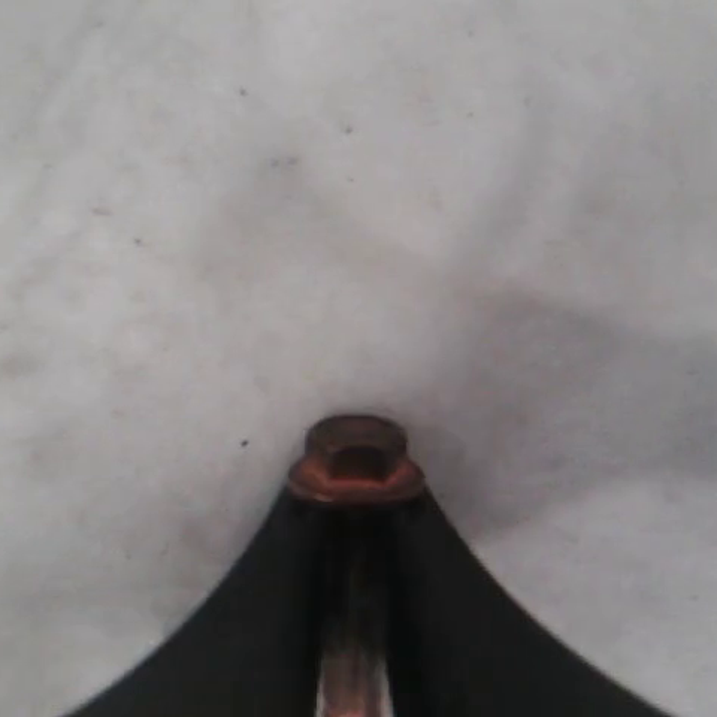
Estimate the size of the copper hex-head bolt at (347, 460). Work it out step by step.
Actual size: about 1.7 cm
Opposite edges: (299, 460), (411, 460)
Size in pixels = 411 - 299 = 112 px
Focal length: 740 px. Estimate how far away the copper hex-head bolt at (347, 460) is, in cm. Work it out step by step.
Distance = focal length * actual size / size in pixels = 740 * 1.7 / 112 = 11.2 cm
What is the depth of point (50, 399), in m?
0.114
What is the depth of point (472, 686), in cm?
6.3
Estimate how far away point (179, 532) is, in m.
0.119
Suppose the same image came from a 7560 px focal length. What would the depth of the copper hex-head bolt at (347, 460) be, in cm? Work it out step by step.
Distance = focal length * actual size / size in pixels = 7560 * 1.7 / 112 = 114.8 cm
